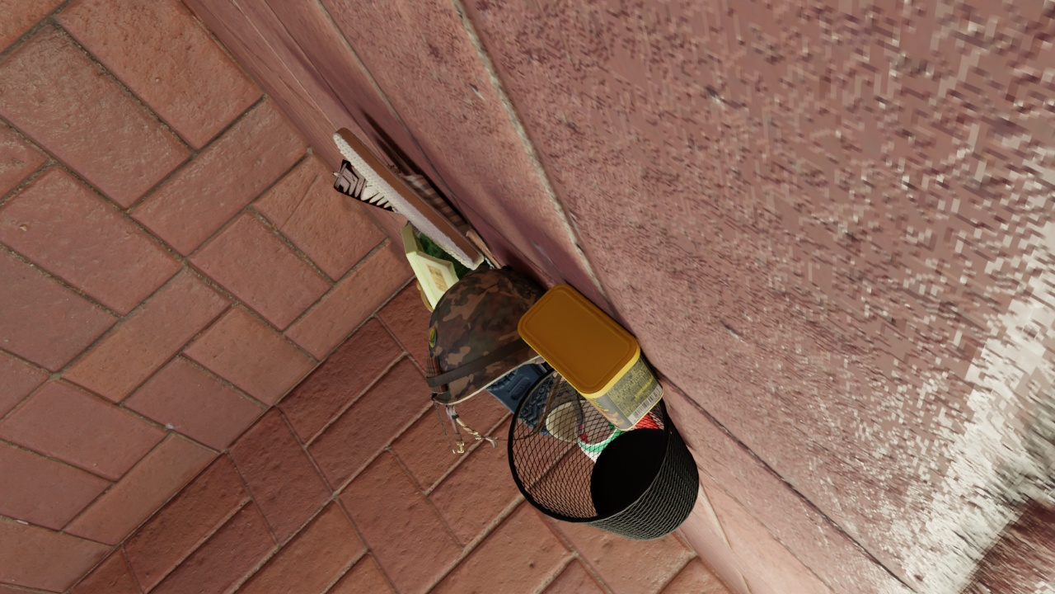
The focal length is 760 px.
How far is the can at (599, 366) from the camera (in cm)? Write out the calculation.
Endpoints: (537, 300), (652, 408)
Actual size ≈ 16.1 cm
Apparent size = √((652 − 537)² + (408 − 300)²) = 158 px
Depth = focal length × actual size ÷ apparent size = 760 × 16.1 ÷ 158 = 77.4 cm
